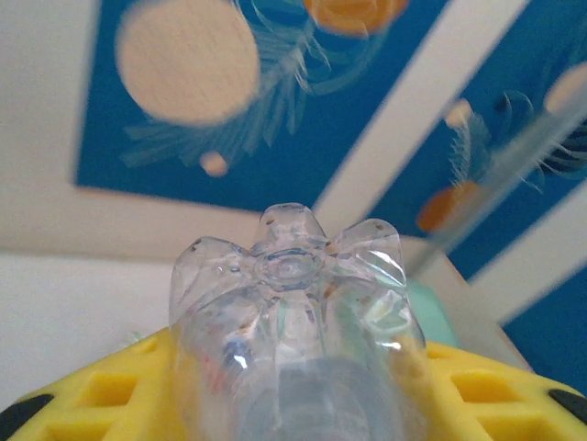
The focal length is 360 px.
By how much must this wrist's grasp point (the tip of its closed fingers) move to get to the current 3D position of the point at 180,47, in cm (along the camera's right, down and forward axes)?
(-14.0, -24.4, 34.1)

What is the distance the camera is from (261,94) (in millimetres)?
511

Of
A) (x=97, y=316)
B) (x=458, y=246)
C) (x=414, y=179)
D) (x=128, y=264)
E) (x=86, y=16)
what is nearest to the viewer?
(x=86, y=16)

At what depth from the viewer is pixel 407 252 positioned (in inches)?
37.12

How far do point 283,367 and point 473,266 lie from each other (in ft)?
2.976

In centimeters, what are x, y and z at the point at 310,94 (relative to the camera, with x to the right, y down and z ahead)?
(2.4, -18.7, 53.5)

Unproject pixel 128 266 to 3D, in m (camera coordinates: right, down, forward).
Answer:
(-0.285, 0.081, 0.619)

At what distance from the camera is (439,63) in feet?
1.861

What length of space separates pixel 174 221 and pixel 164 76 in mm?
255

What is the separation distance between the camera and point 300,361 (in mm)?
61

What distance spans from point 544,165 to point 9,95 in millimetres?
922

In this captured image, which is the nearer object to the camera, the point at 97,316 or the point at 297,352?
the point at 297,352

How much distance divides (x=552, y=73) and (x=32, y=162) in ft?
2.842

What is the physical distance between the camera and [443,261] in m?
0.924

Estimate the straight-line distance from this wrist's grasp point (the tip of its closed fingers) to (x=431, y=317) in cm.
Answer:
74.5

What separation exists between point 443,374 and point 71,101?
50.7cm

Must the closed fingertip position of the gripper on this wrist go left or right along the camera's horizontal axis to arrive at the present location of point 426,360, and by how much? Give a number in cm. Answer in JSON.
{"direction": "right", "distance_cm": 2.6}

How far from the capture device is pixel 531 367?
723mm

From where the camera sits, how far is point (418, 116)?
63.0 centimetres

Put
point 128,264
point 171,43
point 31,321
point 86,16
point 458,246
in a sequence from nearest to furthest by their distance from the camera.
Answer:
point 86,16 → point 171,43 → point 31,321 → point 128,264 → point 458,246

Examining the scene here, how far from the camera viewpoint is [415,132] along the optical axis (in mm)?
655

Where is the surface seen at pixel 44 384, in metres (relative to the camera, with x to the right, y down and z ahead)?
(-0.307, 0.202, 0.439)

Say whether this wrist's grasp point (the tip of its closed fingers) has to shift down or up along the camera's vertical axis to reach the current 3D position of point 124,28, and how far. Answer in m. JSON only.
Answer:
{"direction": "up", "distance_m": 0.251}

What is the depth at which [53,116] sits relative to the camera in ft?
1.454

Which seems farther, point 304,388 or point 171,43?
point 171,43

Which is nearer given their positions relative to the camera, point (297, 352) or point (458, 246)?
point (297, 352)

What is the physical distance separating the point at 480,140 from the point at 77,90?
0.702 metres
